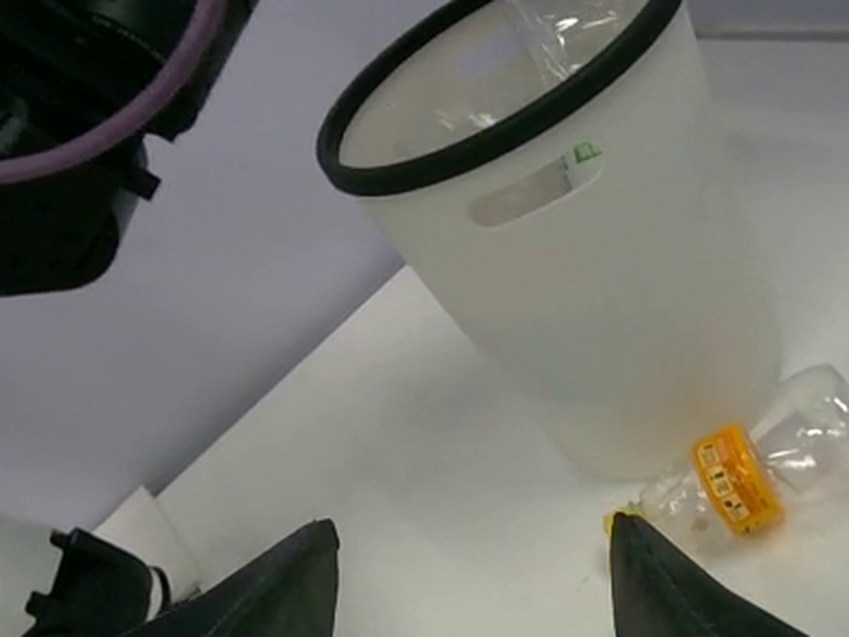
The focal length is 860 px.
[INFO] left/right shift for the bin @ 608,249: 5.4 centimetres right
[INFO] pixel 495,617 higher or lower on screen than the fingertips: lower
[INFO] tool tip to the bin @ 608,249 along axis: 22.7 centimetres
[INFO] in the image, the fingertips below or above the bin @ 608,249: below
